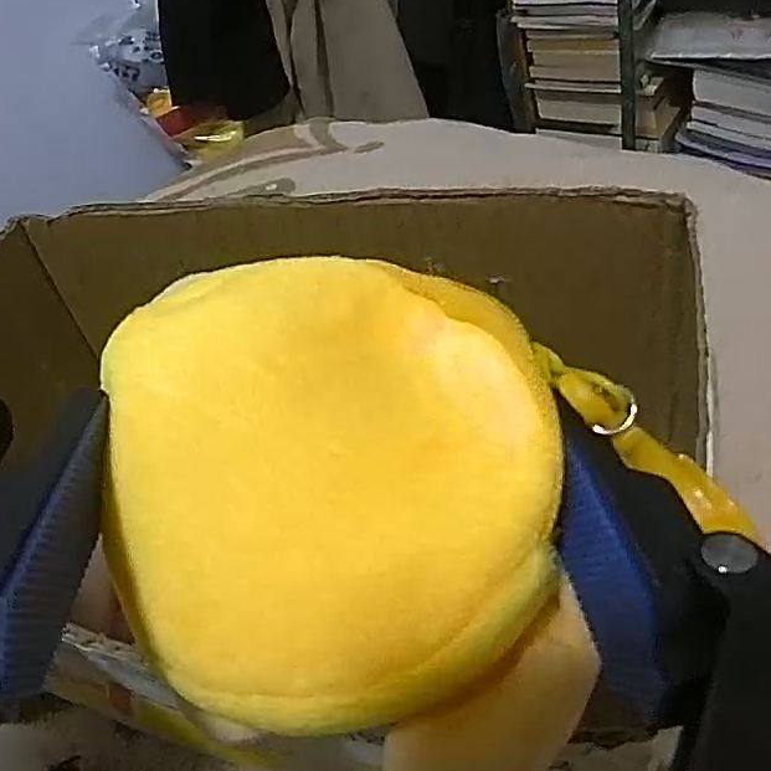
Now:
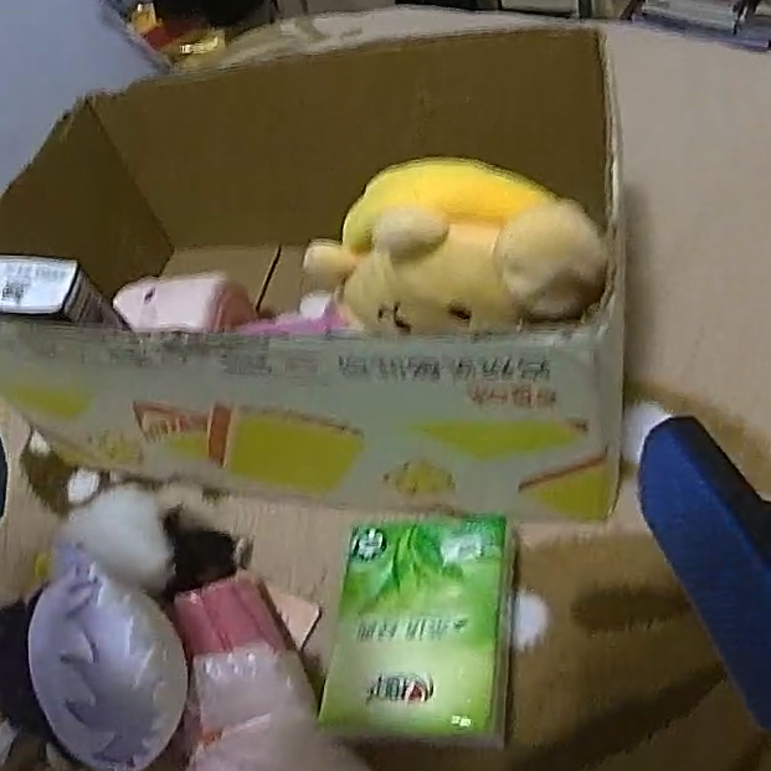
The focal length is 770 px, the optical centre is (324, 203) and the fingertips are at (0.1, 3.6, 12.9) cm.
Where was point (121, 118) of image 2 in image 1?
[57, 247]
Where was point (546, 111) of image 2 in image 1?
[610, 306]
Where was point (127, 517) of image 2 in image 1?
[3, 770]
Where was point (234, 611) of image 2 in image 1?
out of view
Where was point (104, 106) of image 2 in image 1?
[39, 231]
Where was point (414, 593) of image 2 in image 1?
out of view
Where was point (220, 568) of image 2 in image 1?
out of view
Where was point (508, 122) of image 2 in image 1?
[557, 314]
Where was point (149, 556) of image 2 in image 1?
out of view
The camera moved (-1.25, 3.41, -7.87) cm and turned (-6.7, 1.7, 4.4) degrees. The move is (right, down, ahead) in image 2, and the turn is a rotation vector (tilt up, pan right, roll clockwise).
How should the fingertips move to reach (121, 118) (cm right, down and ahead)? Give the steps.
Match in image 1: (57, 247)
Lens distortion: small
Corrected for the turn = (57, 247) rotated by (6.7, -1.7, -4.4) degrees = (32, 178)
Disparity in x = 32 - 121 = -89 px
Pixels from centre = 32 - 324 = -292 px
Depth = (focal length * move right - pixels from centre * move ahead) / disparity = (770 * (-1.25) - (-292) * (-7.87)) / (-89) = (-962.5 - 2298.04) / (-89) = -3260.54 / (-89) = 36.6 cm
Right of the camera ~ -10.0 cm
Down from the camera ~ -4.2 cm
Offset = (right, down, depth) - fingertips = (-10.0, -4.2, 36.6) - (0.1, 3.6, 12.9) = (-10.1, -7.8, 23.7) cm
If I closed now, would that point be between the fingertips? no
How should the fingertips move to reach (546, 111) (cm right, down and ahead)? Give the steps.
Match in image 1: (610, 306)
Lens distortion: too large to triangulate
Depth by eye ~ 29.7 cm
Right of the camera ~ 8.9 cm
Down from the camera ~ -3.7 cm
Offset = (right, down, depth) - fingertips = (8.9, -3.7, 29.7) - (0.1, 3.6, 12.9) = (8.8, -7.3, 16.8) cm
If I closed now, would that point be between the fingertips? no
